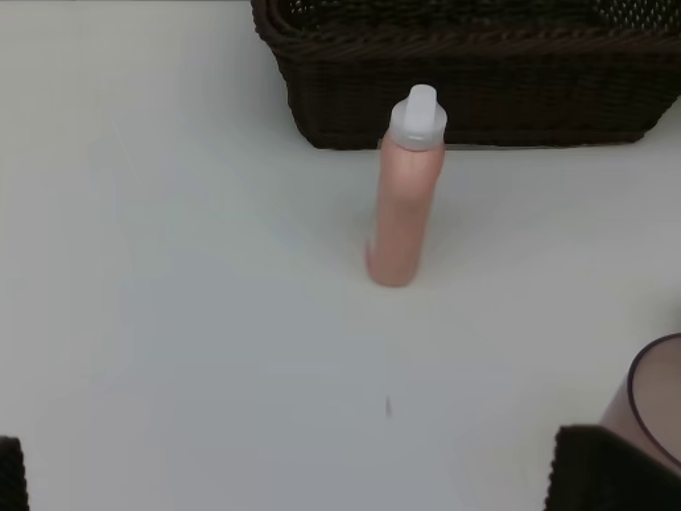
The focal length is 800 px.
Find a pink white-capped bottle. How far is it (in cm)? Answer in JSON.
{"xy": [407, 192], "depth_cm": 40.8}
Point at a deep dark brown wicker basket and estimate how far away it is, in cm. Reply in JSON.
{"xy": [470, 86], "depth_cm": 49.0}
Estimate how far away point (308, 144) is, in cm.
54.9
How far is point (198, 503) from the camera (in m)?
0.380
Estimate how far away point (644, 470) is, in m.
0.102
